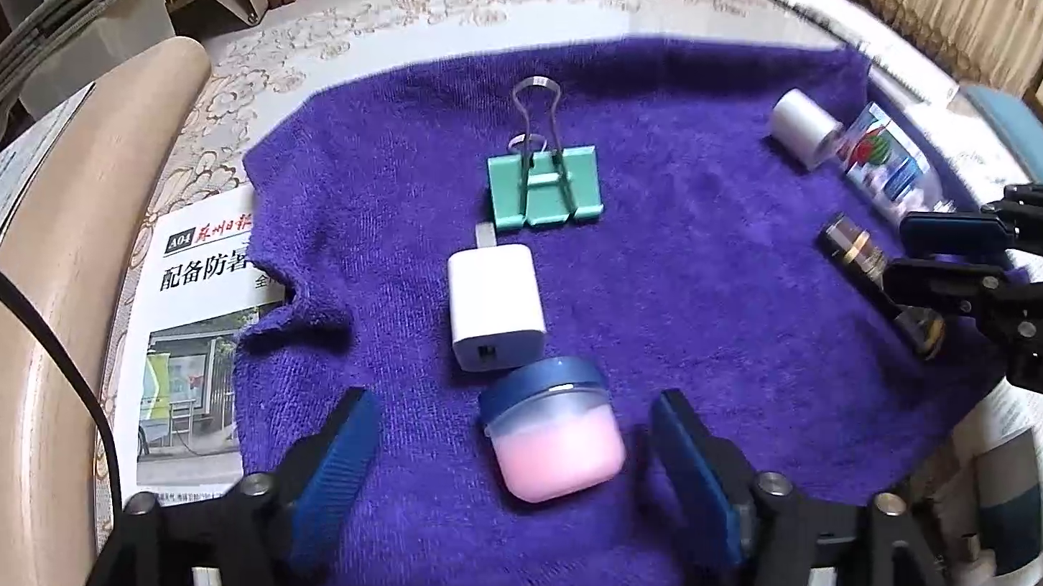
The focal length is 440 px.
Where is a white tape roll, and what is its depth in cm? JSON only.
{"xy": [802, 125], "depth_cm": 17.6}
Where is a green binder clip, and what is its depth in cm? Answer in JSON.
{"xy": [559, 190], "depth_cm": 16.4}
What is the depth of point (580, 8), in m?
0.293
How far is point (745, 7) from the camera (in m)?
0.318
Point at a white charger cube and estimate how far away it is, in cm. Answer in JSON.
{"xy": [495, 303], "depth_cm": 12.1}
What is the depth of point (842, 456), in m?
0.112
